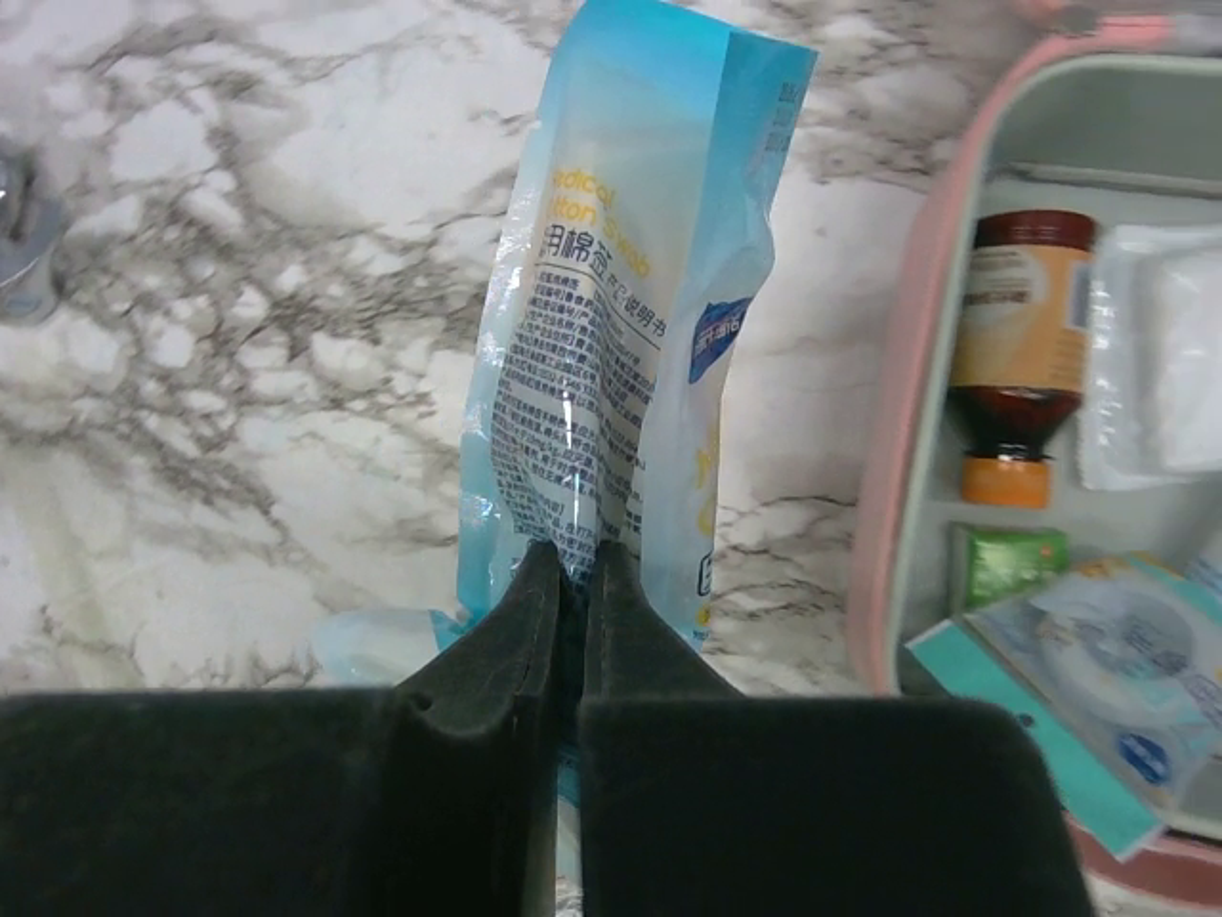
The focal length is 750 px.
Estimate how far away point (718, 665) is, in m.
0.310
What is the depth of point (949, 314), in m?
0.222
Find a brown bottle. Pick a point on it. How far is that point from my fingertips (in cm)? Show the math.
Where the fingertips would meet: at (585, 562), depth ~ 14.9 cm
Brown bottle: at (1020, 344), depth ~ 24.6 cm
Forward = object depth - fingertip depth = 24.6 - 14.9 = 9.7 cm
Right of the fingertips ~ 14.0 cm
Down from the fingertips ~ -5.9 cm
Total distance = sqrt(forward**2 + right**2 + down**2) = sqrt(9.7**2 + 14.0**2 + (-5.9)**2) = 18.0 cm
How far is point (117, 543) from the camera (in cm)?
35.9
